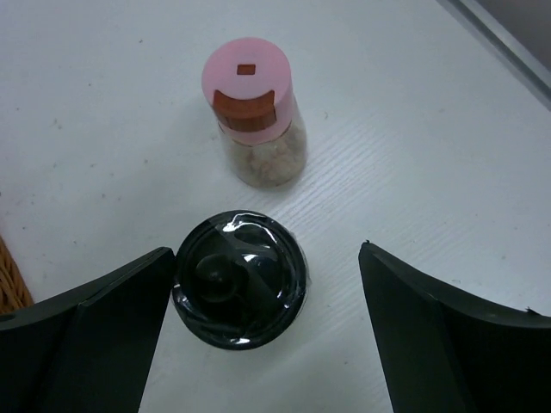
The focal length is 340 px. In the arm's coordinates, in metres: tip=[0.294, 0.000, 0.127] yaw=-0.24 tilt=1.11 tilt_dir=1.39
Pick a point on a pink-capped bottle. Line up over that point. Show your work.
Pink-capped bottle: at (247, 85)
Where the gripper would land: (265, 253)
Offset right in the picture ≈ -0.008 m
Offset up in the picture ≈ 0.084 m
Picture right, in the arm's axes = (cos(yaw), sin(yaw)) = (cos(-0.24), sin(-0.24)) = (0.971, -0.238)
Picture up, in the arm's axes = (-sin(yaw), cos(yaw)) = (0.238, 0.971)
Move = offset right * picture right + offset up * picture up = -0.008 * (0.971, -0.238) + 0.084 * (0.238, 0.971) = (0.012, 0.083) m
Goal = tip + move = (0.294, 0.000) + (0.012, 0.083) = (0.306, 0.083) m
Length of the move = sqrt(0.012^2 + 0.083^2) = 0.084 m
Lined up before the move (within 0.02 m)? 0.084 >= 0.02, so no
